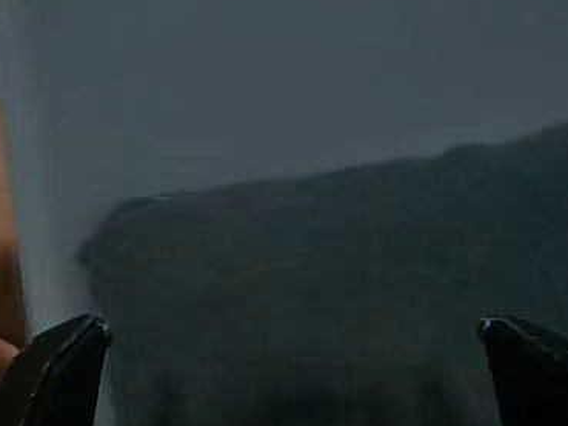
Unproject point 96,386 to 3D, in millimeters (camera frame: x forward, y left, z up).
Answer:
(103, 32, -29)

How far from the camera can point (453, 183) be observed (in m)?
0.273

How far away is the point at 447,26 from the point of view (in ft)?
1.016

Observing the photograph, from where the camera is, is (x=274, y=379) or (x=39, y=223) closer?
(x=274, y=379)

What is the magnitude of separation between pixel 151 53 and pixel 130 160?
48 millimetres

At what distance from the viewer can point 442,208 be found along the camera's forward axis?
260 mm

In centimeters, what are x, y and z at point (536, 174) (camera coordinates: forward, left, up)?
(26.9, -10.6, 1.6)

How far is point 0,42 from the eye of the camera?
0.240m

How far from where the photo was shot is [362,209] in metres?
0.270

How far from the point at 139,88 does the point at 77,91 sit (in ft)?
0.085

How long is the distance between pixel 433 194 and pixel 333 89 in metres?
0.073

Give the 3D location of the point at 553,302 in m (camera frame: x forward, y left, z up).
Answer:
(0.220, -0.094, -0.031)

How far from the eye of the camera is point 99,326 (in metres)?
0.103

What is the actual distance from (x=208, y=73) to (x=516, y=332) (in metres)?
0.209

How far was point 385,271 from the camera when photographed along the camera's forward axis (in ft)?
0.788

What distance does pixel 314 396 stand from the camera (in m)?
0.209

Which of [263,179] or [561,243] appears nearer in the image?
[561,243]

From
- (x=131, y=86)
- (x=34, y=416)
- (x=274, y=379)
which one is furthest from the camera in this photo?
(x=131, y=86)

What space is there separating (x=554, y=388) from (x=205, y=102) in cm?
22.5

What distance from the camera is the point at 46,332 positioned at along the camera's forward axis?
97 millimetres

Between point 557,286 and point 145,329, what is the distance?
0.154m

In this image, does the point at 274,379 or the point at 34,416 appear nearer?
the point at 34,416

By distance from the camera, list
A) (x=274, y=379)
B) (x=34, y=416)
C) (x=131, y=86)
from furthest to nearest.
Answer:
1. (x=131, y=86)
2. (x=274, y=379)
3. (x=34, y=416)
